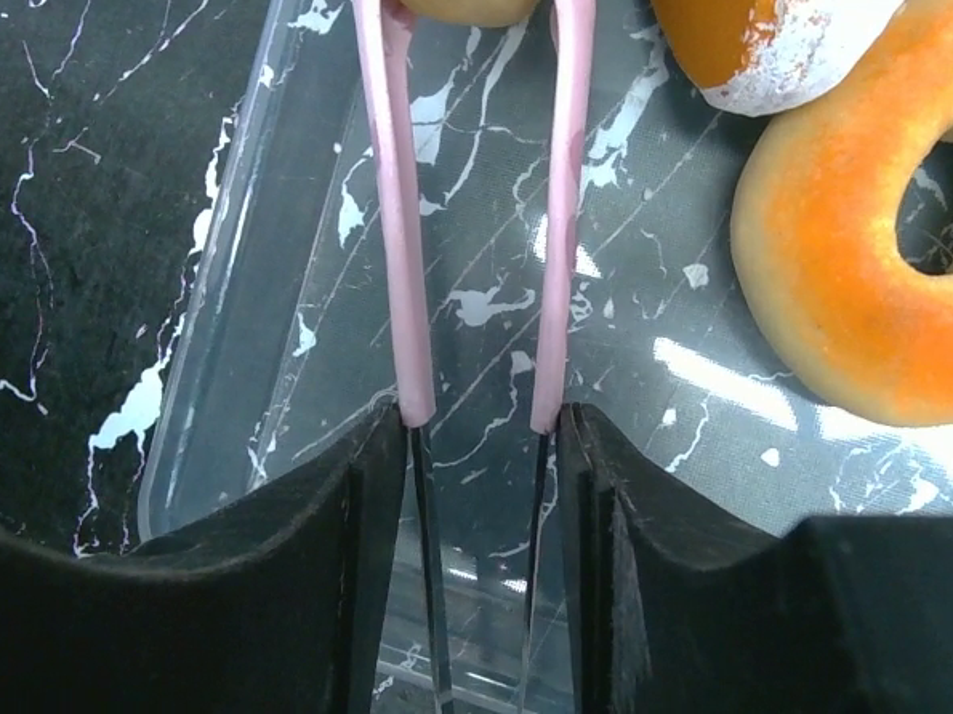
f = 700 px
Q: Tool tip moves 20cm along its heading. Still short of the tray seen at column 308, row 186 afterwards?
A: no
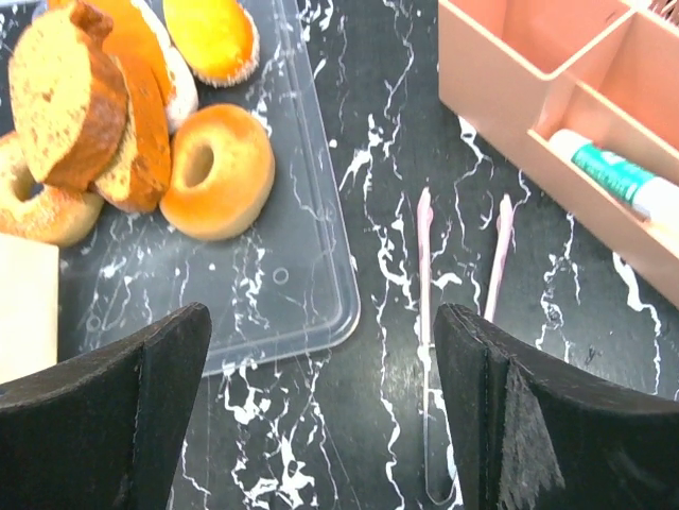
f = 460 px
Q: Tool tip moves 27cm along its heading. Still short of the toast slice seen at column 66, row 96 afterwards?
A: no
